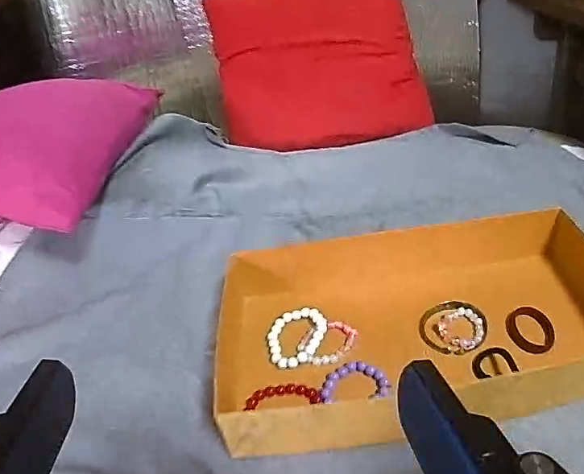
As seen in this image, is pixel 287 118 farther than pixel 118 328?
Yes

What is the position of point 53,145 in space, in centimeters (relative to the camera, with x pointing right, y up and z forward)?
(-31.2, 12.3, 59.2)

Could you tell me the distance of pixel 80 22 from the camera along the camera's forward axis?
958 mm

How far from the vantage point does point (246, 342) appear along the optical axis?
1.553 feet

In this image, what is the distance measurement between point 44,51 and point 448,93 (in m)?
0.957

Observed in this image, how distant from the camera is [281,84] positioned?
914 mm

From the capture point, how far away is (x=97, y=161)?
0.622 meters

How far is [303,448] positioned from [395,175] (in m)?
0.462

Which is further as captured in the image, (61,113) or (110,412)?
(61,113)

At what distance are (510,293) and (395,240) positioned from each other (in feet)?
0.443

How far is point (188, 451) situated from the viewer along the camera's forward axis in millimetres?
378

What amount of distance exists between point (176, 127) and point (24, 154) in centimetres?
25.9

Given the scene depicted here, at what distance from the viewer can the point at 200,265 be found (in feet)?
1.952

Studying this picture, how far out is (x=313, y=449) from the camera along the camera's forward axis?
0.362 meters

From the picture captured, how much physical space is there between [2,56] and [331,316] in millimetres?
911

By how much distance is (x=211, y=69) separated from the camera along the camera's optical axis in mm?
1063

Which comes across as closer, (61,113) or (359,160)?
(61,113)

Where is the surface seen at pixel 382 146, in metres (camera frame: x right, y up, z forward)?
(0.150, 0.148, 0.797)

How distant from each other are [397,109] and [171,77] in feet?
1.686

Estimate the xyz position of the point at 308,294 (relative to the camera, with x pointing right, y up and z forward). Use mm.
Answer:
(17, -60, 520)

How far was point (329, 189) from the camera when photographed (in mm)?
704

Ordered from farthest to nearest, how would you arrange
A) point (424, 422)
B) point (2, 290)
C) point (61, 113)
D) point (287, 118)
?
point (287, 118)
point (61, 113)
point (2, 290)
point (424, 422)

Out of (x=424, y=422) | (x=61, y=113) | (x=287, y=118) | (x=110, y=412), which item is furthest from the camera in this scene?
(x=287, y=118)
